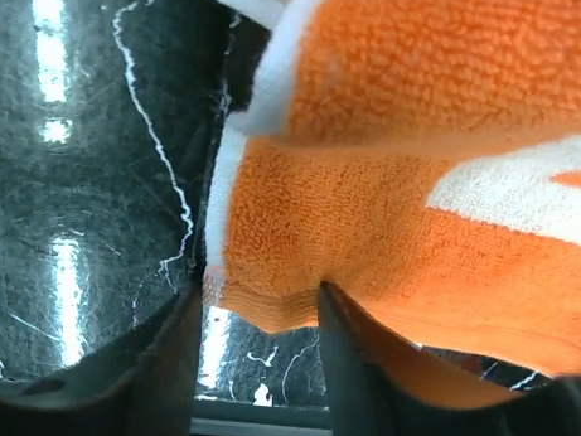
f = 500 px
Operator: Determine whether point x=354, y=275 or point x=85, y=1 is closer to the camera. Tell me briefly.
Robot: Weighing point x=354, y=275 against point x=85, y=1 for camera distance, the nearer is point x=85, y=1.
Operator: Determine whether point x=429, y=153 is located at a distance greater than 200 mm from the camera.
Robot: nope
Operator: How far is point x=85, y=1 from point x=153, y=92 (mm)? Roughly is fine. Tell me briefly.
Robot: Between point x=85, y=1 and point x=153, y=92, the distance is 23 mm.
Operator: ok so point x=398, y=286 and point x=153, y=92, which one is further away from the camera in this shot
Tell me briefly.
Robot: Between point x=398, y=286 and point x=153, y=92, the more distant from the lens is point x=398, y=286.
